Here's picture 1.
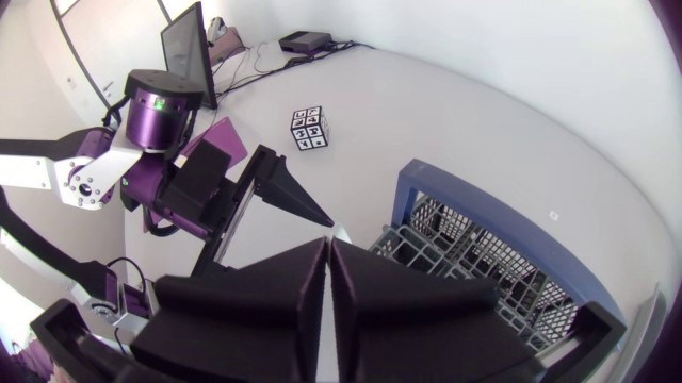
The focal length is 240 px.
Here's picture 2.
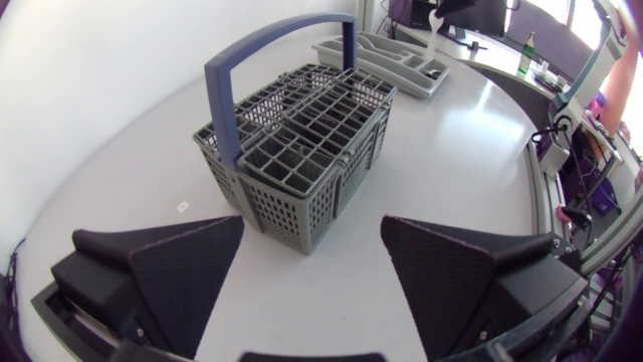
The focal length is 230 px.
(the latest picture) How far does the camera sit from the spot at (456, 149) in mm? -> 366 millimetres.
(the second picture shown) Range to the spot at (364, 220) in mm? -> 277 millimetres.
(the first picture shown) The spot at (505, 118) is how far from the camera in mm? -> 417 millimetres.
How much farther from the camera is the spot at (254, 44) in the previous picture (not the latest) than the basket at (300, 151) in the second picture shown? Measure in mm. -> 1430 millimetres.
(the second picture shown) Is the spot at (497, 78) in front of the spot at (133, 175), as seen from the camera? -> Nope.
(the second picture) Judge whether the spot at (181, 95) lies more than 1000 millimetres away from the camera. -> Nope.
